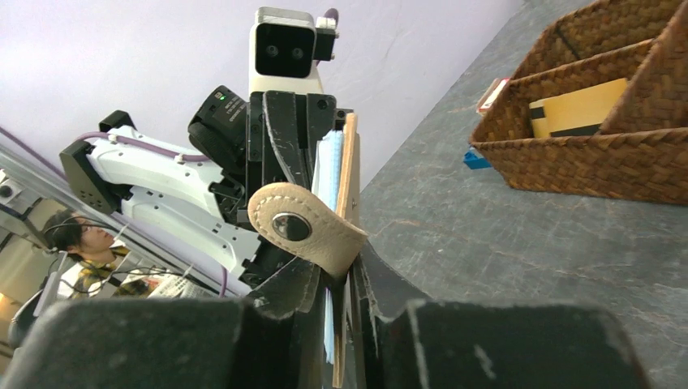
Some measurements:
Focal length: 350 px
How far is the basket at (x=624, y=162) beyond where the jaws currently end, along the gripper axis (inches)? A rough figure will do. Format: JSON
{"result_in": 4}
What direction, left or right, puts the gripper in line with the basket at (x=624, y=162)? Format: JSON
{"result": "right"}
